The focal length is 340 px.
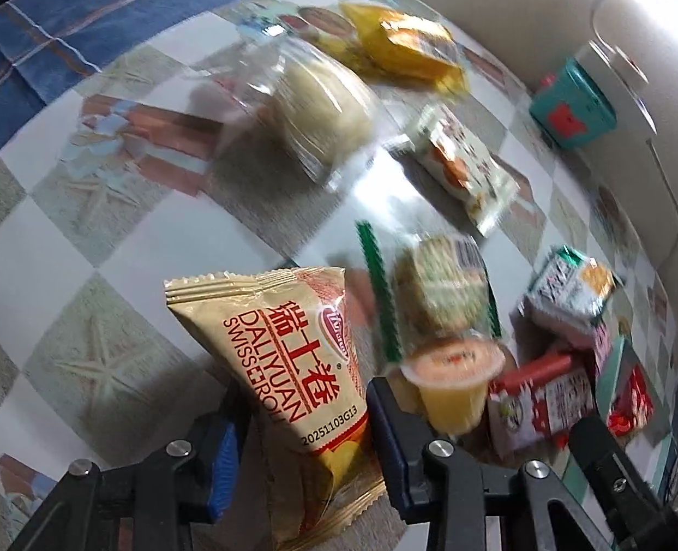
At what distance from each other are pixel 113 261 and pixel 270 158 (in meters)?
0.094

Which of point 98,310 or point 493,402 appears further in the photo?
point 493,402

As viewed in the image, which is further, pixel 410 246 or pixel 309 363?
pixel 410 246

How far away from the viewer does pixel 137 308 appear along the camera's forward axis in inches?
4.84

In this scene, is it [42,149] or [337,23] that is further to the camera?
[337,23]

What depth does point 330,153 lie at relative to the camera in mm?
146

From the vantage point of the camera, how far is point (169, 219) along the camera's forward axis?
0.455ft

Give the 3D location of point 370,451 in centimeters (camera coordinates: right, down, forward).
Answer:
(1.1, 5.6, 9.6)

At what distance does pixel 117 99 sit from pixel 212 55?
0.227ft

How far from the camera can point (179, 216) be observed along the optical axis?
0.141 metres

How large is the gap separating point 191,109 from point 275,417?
0.544 feet

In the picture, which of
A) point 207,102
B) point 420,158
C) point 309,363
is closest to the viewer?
point 309,363

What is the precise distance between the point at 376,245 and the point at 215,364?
90mm

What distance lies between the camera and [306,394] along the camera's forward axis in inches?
3.53

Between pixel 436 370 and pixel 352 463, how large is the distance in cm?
6.4

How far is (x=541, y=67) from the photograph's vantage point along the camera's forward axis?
0.986 ft

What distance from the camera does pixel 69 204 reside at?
0.121 meters

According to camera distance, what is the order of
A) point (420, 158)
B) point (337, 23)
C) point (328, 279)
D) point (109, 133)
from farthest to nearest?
point (337, 23) → point (420, 158) → point (109, 133) → point (328, 279)

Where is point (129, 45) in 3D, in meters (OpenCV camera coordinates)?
(-0.138, -0.165, 0.157)

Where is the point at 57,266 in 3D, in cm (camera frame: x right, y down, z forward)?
(-12.7, -0.7, 11.2)

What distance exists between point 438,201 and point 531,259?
9.1 centimetres

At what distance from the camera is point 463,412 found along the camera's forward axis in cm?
13.3

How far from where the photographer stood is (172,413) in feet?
0.381
